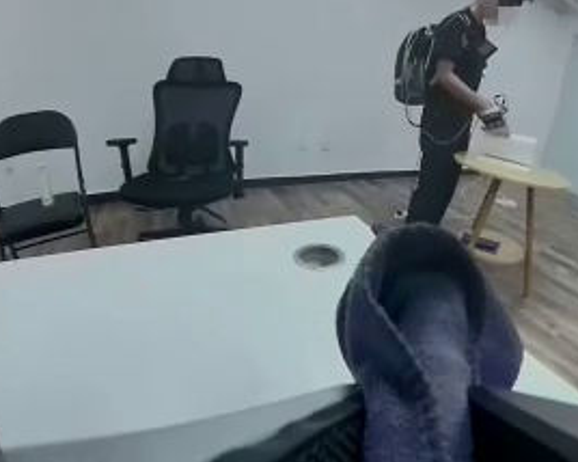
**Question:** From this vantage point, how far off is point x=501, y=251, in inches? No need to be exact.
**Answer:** 53

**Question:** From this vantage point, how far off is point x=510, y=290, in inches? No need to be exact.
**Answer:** 55

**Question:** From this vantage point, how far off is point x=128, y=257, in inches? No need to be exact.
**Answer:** 17

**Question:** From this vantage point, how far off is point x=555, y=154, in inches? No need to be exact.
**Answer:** 126

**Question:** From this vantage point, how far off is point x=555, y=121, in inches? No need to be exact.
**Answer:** 124

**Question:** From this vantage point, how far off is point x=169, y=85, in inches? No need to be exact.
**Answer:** 71

